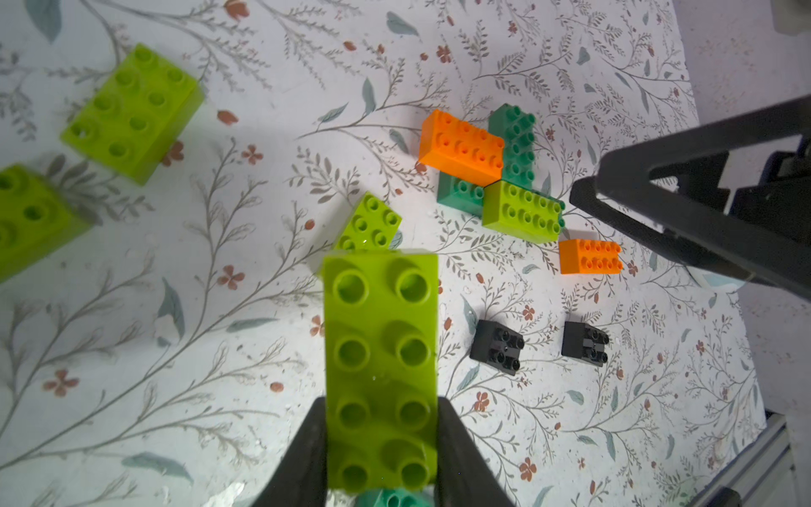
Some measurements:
Prompt: Say which is nearer to the lens: the orange brick at x=457, y=148 or the lime green brick at x=128, y=125. Reply in plain English.
Response: Should be the lime green brick.

Prompt: What would the orange brick at x=457, y=148 measure tip to tip? Round it. Reply in plain English.
Response: close to 7 centimeters

Prompt: How long is the lime green brick at x=128, y=125 in reality? Round it. Reply in plain English.
Response: Roughly 6 centimeters.

